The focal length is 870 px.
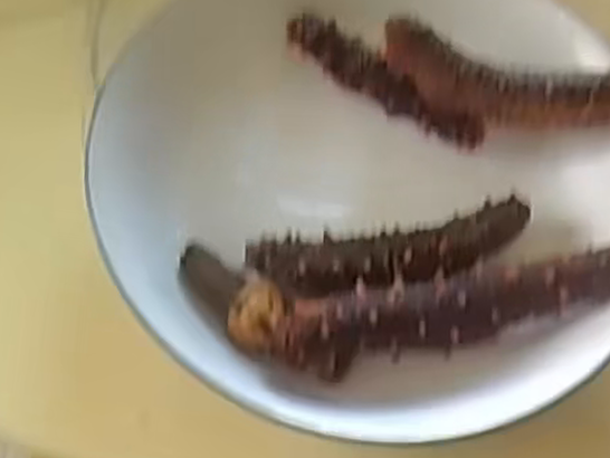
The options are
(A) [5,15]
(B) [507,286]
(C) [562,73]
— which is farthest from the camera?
(A) [5,15]

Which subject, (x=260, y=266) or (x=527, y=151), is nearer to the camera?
(x=260, y=266)

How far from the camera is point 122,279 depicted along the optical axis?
25.7 cm

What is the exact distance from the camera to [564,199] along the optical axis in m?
0.304

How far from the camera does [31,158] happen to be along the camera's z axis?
323 millimetres

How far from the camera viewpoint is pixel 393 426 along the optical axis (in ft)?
0.824

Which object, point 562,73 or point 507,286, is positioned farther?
point 562,73

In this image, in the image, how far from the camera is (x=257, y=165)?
0.304m

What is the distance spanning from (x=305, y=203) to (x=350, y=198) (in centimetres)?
1.7

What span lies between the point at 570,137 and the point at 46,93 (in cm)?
19.6

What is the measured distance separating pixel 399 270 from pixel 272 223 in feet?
0.162

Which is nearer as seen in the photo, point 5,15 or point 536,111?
point 536,111

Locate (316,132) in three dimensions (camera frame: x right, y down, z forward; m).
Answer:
(0.004, -0.035, 0.314)

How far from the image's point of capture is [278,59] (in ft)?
1.044

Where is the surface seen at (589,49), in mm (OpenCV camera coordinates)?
(98, -62, 301)

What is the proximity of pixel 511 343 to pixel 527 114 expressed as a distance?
78 millimetres

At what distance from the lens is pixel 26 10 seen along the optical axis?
0.353 metres

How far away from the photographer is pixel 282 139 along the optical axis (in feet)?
1.016

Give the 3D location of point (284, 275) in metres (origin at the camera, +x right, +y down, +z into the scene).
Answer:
(-0.007, 0.015, 0.274)

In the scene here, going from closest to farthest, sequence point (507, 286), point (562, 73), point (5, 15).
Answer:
point (507, 286) → point (562, 73) → point (5, 15)

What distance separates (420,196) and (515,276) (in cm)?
5.3

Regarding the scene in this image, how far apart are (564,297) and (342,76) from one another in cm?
11.2

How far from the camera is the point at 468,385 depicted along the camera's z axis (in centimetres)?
26.4
